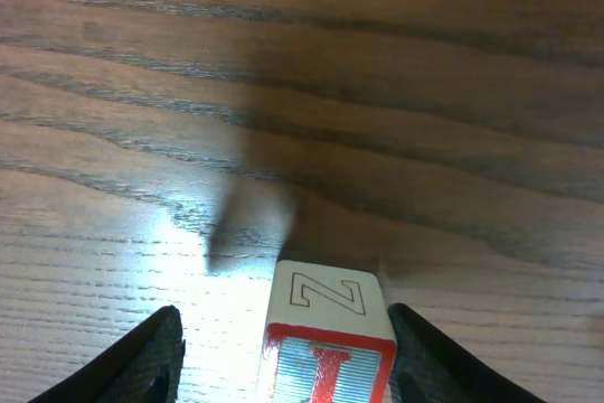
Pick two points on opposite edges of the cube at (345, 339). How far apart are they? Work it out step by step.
True size ≈ 2.9 cm
Opposite edges: (266, 329), (395, 346)
Size in pixels = √((395 - 266)² + (346 - 329)²) = 130 px
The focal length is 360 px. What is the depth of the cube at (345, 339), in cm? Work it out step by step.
Depth = focal length · true size / size in pixels = 360 · 2.9 / 130 = 8.0 cm
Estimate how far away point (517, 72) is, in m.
0.09
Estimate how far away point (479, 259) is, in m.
0.10
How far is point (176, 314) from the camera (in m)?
0.09
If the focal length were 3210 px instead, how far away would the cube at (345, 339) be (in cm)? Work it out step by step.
Depth = focal length · true size / size in pixels = 3210 · 2.9 / 130 = 71.6 cm
